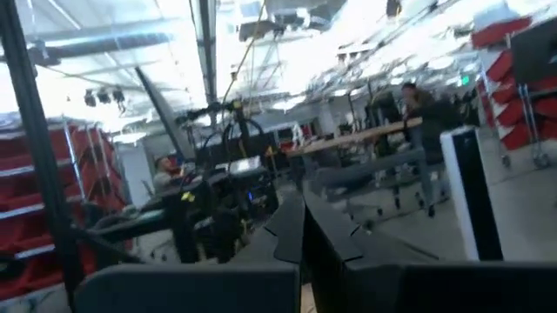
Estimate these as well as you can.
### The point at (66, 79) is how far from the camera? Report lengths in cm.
345.5 centimeters

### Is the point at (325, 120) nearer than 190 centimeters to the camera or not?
No

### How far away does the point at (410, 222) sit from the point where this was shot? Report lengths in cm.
264.7 centimeters

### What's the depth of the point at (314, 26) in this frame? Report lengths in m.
3.796 meters

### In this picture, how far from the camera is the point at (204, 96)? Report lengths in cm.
401.3 centimeters

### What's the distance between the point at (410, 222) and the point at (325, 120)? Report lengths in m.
2.039 meters

